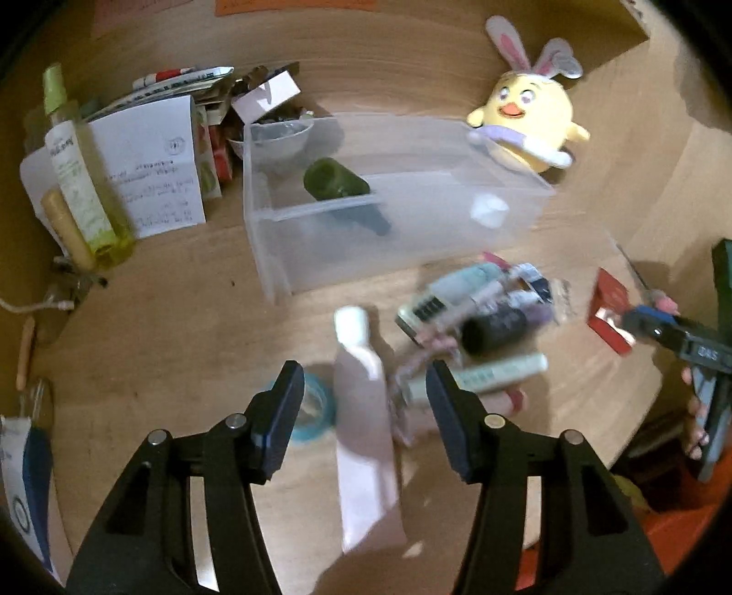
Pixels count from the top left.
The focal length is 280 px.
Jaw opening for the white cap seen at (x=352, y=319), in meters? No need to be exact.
Maybe 0.02 m.
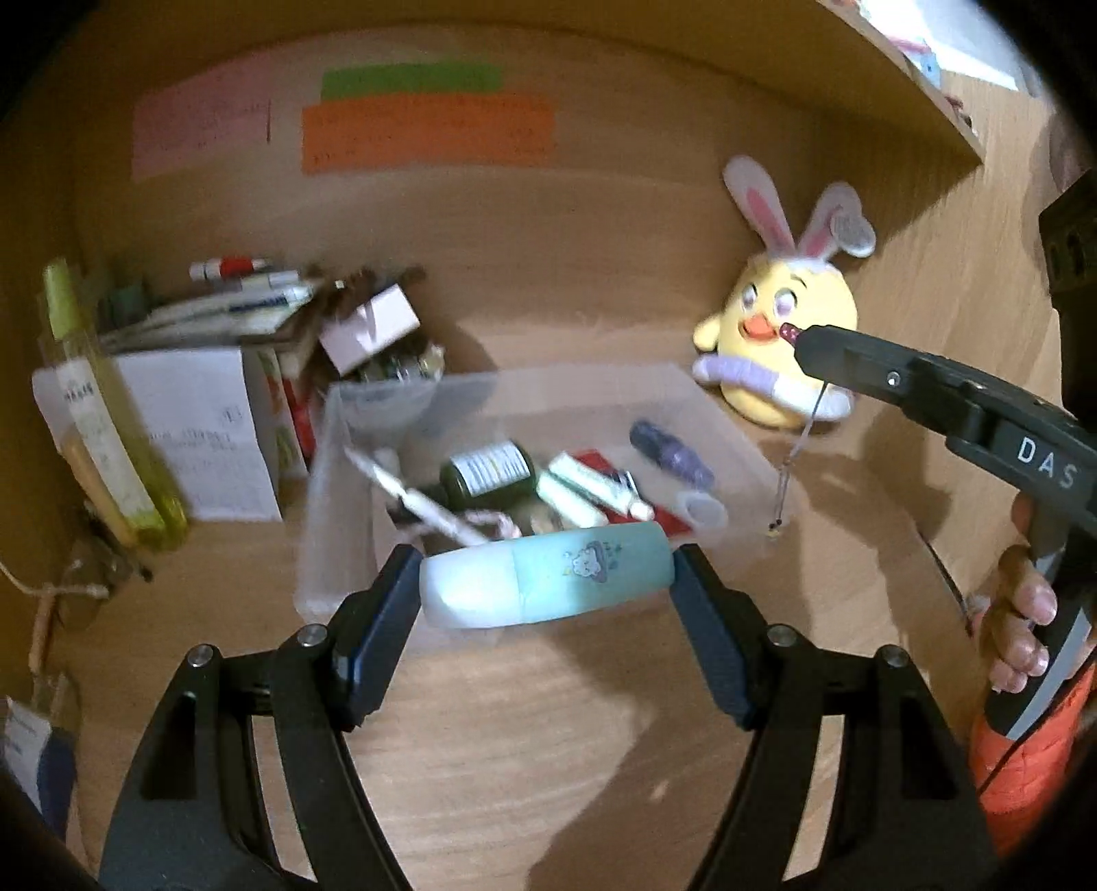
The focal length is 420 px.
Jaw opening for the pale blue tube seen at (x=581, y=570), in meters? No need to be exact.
Maybe 0.02 m.
